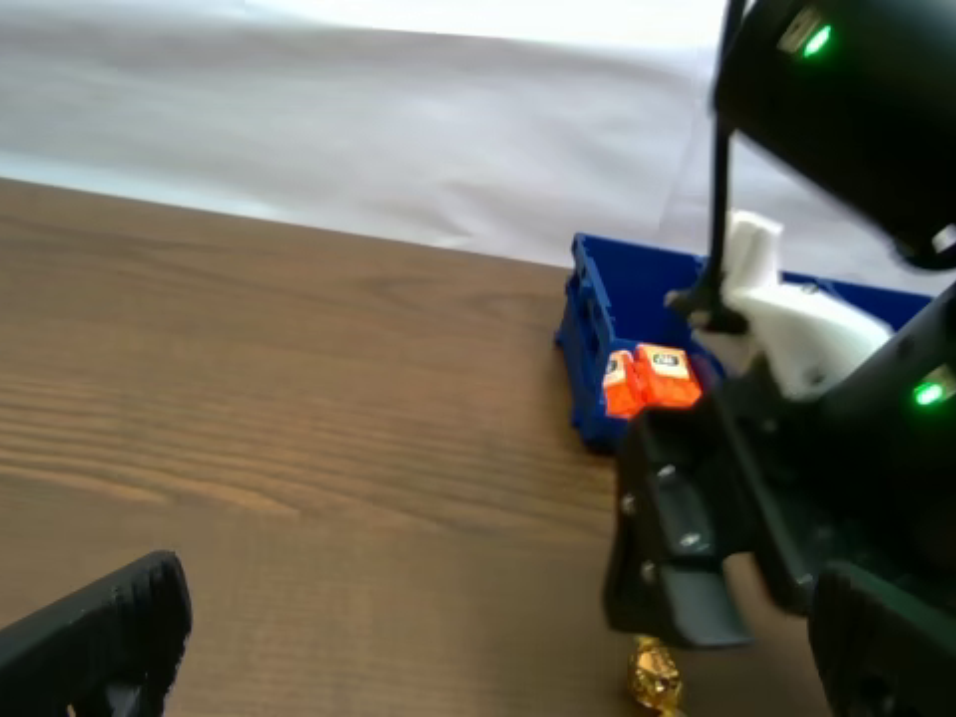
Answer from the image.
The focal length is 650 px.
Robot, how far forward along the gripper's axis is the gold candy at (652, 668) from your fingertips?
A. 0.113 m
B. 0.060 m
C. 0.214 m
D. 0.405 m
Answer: A
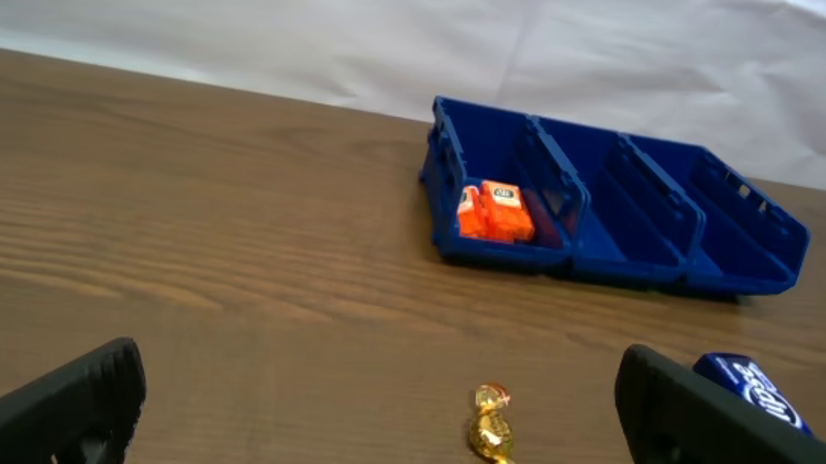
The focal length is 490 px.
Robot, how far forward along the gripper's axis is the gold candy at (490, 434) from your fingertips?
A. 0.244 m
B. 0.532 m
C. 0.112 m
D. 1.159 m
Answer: C
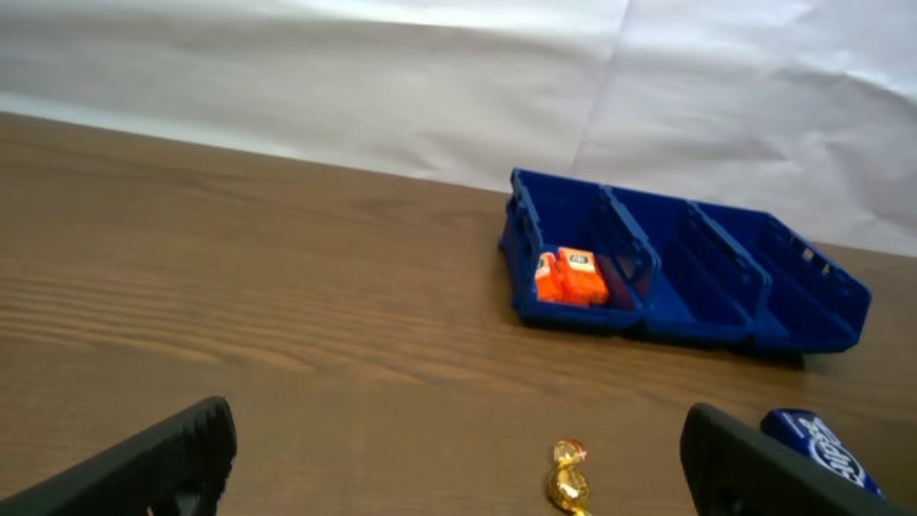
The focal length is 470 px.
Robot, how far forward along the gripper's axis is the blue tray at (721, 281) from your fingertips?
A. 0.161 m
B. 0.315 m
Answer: B
